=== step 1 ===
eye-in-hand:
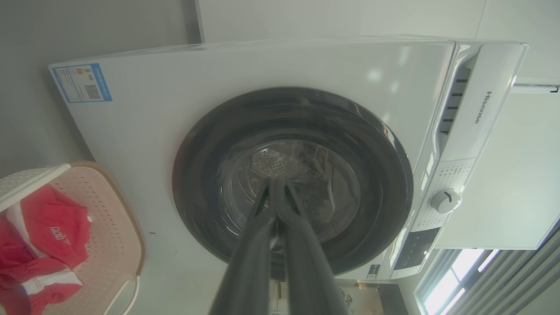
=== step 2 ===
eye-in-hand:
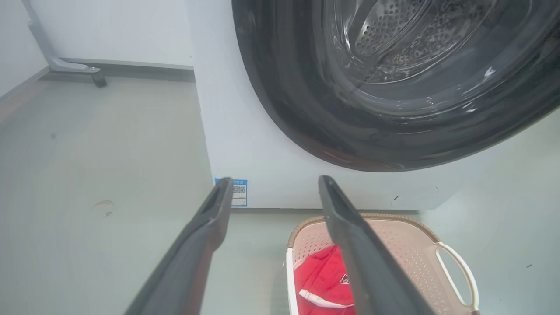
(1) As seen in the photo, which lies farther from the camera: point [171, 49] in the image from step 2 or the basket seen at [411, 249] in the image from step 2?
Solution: Of point [171, 49] in the image from step 2 and the basket seen at [411, 249] in the image from step 2, the more remote from the camera is point [171, 49] in the image from step 2.
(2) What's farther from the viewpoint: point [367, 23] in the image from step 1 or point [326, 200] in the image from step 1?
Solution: Between point [367, 23] in the image from step 1 and point [326, 200] in the image from step 1, the greater distance from the camera belongs to point [367, 23] in the image from step 1.
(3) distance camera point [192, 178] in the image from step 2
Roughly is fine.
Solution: The photo places point [192, 178] in the image from step 2 at a depth of 0.62 m.
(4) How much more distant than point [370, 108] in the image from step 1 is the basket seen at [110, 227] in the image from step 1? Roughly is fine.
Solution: The camera's distance to the basket seen at [110, 227] in the image from step 1 is greater than its distance to point [370, 108] in the image from step 1 by 0.11 m.
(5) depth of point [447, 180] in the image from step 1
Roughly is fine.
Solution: Measured from the camera, point [447, 180] in the image from step 1 is 0.44 m away.
